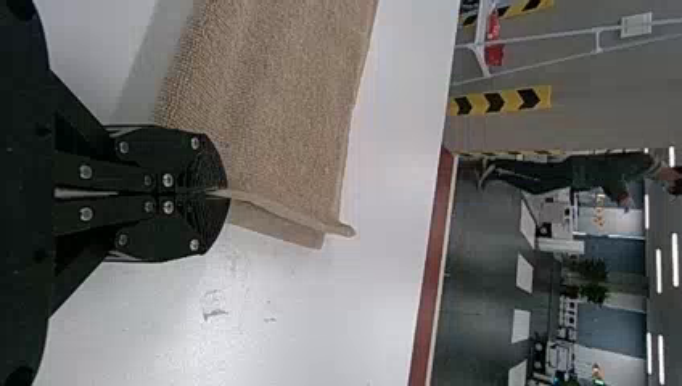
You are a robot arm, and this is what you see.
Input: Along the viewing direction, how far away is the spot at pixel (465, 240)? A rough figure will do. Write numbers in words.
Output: three hundred forty-five centimetres
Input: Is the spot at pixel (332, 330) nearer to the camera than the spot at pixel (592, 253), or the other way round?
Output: the spot at pixel (332, 330)
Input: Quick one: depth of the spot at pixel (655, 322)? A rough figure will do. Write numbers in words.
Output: one thousand two centimetres
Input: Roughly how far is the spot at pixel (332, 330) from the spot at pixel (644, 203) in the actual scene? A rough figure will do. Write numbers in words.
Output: one thousand four hundred thirty-nine centimetres
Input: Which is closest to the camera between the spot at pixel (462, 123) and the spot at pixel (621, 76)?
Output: the spot at pixel (621, 76)
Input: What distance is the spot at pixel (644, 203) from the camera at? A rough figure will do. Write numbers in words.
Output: one thousand one hundred seven centimetres
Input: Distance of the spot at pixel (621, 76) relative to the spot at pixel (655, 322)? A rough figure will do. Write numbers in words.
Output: one thousand two hundred one centimetres
